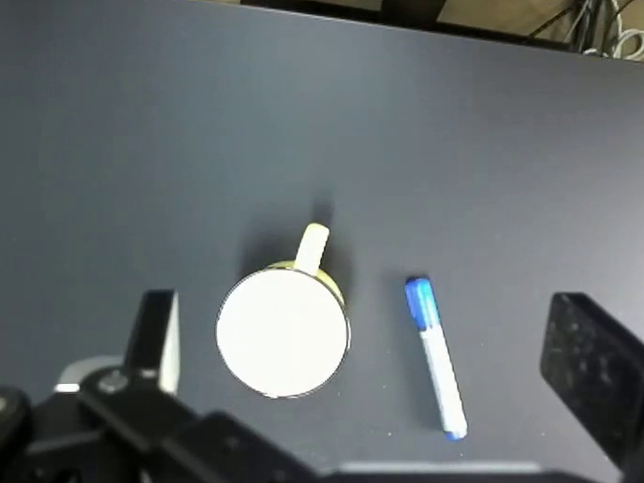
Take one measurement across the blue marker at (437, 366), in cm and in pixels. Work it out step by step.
Real size ≈ 13.3 cm
Endpoints: (415, 278), (457, 439)
Size in pixels = √((457 − 415)² + (439 − 278)²) = 166 px
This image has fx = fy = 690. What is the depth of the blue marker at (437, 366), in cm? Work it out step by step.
Depth = focal length × real size / size in pixels = 690 × 13.3 / 166 = 55.3 cm
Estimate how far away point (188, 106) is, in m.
0.577
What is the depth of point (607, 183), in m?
0.527
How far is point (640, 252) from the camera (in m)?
0.527
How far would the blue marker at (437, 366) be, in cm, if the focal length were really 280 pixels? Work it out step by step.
Depth = focal length × real size / size in pixels = 280 × 13.3 / 166 = 22.4 cm
